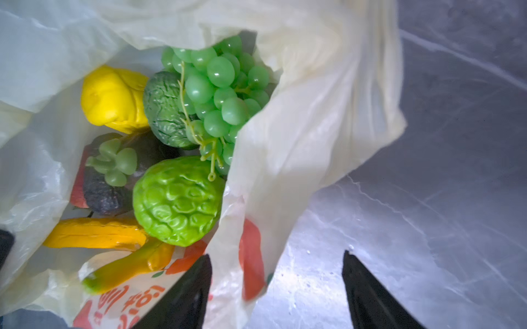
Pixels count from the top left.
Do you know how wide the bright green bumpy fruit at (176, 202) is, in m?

That'd be about 0.064m.

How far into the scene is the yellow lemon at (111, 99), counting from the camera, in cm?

About 16.4cm.

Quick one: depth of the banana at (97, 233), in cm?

Maybe 18.5cm.

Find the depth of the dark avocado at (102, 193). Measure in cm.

Approximately 17.8cm.

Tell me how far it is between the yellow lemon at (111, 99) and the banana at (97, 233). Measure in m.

Just about 0.126m.

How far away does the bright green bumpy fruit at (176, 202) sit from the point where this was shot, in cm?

I'd say 13.9cm.

